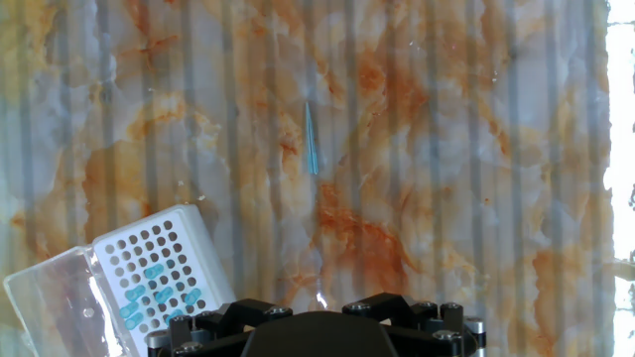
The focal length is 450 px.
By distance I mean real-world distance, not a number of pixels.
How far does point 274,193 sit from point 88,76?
21.5 cm

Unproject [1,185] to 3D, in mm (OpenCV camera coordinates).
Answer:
(-317, 1, 444)

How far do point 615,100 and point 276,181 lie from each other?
1.152 feet

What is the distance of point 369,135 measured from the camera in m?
0.448

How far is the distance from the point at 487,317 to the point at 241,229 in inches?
10.35

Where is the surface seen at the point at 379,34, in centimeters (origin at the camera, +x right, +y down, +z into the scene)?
(5.8, -15.0, 44.7)

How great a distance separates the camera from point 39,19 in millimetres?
441

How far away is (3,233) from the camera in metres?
0.445

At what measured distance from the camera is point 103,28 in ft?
1.452

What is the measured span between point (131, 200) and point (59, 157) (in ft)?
0.272

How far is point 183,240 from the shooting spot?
391 millimetres

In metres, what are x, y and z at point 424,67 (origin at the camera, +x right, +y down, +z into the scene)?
(0.102, -0.117, 0.448)

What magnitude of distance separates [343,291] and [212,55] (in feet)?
0.882

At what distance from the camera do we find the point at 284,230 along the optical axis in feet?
1.470

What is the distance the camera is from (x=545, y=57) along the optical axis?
17.70 inches

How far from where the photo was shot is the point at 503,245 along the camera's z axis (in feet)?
1.484

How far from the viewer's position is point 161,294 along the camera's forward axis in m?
0.388

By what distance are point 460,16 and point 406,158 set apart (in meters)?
0.151
